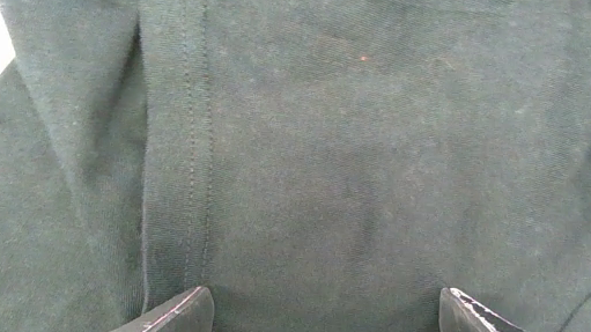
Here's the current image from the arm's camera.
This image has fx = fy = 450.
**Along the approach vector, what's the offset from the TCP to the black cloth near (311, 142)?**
0.038 m

